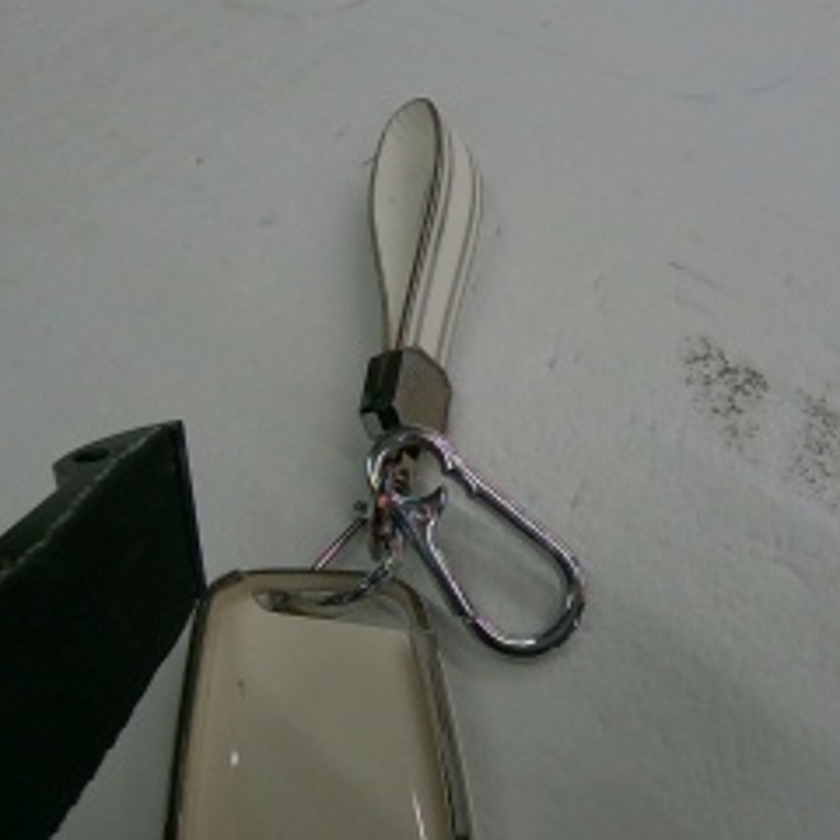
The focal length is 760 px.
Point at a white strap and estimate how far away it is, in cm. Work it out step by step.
Location: (428, 183)
Endpoints: (372, 232), (474, 232)
Apparent size = 474 - 372 = 102 px
True size ≈ 2.2 cm
Distance = focal length × true size / apparent size = 760 × 2.2 / 102 = 16.4 cm
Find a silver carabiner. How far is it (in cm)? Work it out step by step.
Location: (418, 512)
Endpoints: (374, 444), (565, 635)
Apparent size = √((565 - 374)² + (635 - 444)²) = 270 px
True size ≈ 4.6 cm
Distance = focal length × true size / apparent size = 760 × 4.6 / 270 = 12.9 cm
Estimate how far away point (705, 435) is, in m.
0.154
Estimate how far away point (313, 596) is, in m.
0.119
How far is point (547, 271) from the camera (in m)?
0.179
